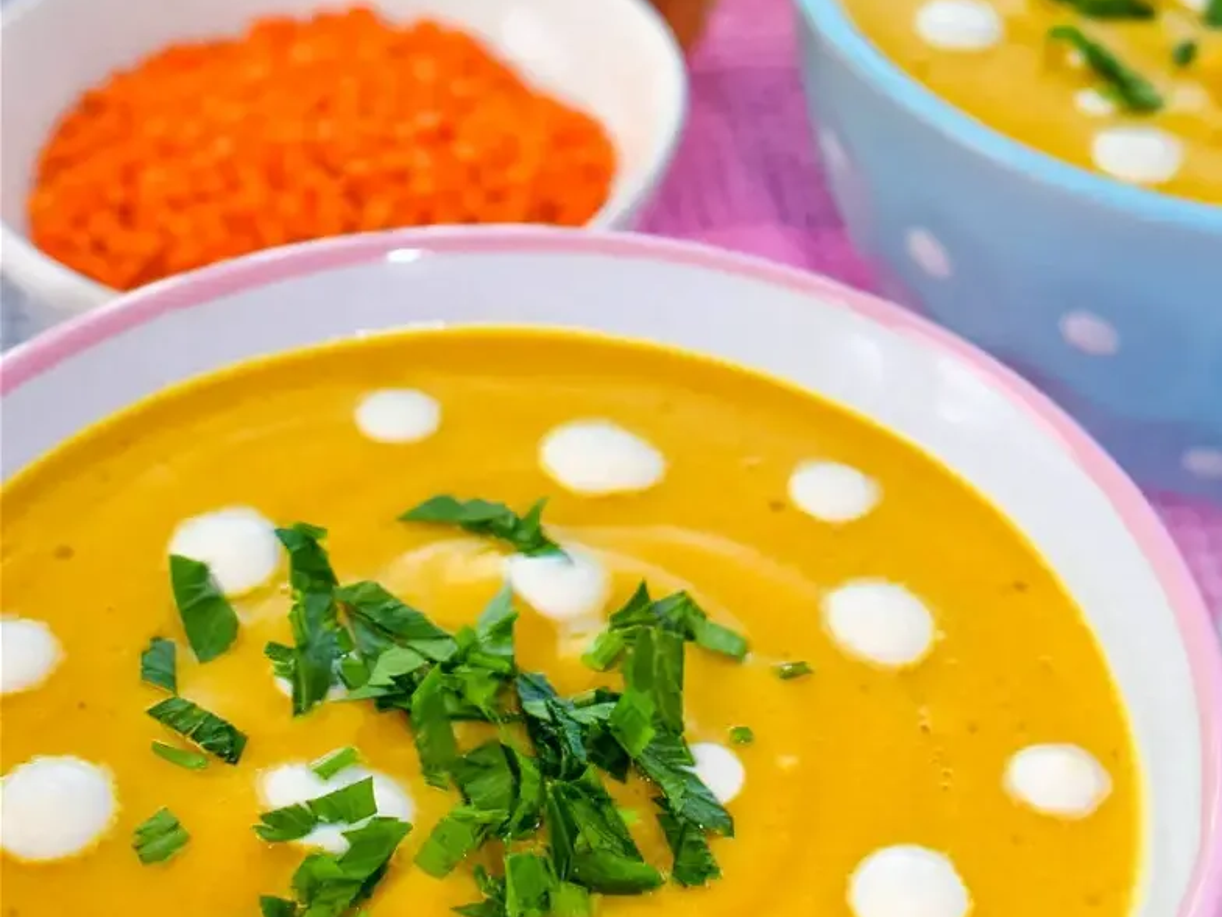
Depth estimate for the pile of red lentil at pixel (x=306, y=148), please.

0.402 metres.

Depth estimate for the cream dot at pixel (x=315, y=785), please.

0.303 metres.

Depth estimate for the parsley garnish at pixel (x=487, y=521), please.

0.330 metres.

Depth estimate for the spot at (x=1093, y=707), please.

0.317 metres.

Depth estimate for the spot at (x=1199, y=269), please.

0.344 metres.

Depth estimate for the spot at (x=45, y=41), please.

0.418 metres.

